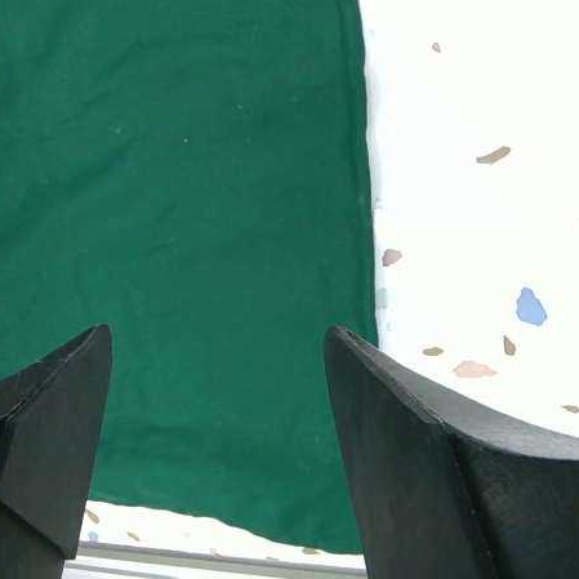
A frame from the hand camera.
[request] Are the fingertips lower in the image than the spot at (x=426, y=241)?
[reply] Yes.
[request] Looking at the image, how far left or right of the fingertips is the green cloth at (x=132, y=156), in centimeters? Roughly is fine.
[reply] Left 5 centimeters.
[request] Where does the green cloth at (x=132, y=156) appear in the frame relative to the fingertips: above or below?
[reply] Above.
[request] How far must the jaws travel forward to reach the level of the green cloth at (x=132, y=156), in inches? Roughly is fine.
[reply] ~6 inches.
